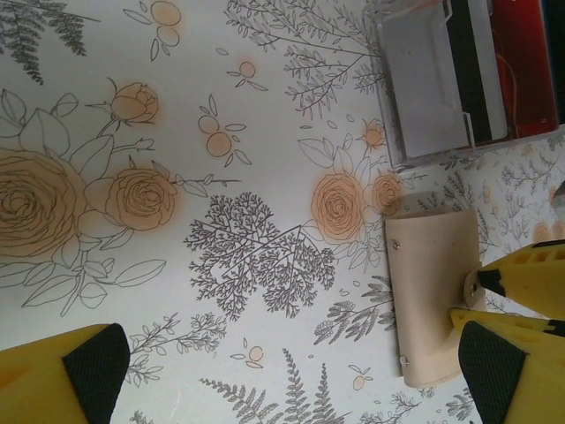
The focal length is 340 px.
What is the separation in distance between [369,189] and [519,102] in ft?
0.34

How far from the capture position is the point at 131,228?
0.460 feet

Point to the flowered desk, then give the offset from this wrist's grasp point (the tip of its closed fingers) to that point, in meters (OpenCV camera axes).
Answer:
(222, 132), offset (-0.032, -0.072, 0.069)

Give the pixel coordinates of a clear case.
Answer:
(415, 88)

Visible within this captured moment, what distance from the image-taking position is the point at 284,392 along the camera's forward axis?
6.87 inches

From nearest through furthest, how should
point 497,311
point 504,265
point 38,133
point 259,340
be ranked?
point 38,133 < point 259,340 < point 504,265 < point 497,311

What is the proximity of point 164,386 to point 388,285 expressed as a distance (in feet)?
0.46

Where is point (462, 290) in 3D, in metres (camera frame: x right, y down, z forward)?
(0.118, 0.052, 0.228)

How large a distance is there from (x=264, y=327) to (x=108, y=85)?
0.13 meters

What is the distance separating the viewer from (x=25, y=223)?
122 mm

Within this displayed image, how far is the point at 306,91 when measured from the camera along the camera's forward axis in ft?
0.62

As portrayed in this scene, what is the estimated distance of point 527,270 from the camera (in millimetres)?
203

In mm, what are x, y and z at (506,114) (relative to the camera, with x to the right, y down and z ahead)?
(133, -59, 206)

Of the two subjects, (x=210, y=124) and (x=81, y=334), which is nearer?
(x=81, y=334)

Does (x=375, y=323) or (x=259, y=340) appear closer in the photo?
(x=259, y=340)

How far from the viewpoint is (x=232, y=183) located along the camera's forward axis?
165mm

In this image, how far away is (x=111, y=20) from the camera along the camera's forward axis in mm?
140

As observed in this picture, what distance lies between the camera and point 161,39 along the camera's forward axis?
15.0 cm

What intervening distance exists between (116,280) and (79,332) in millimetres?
56
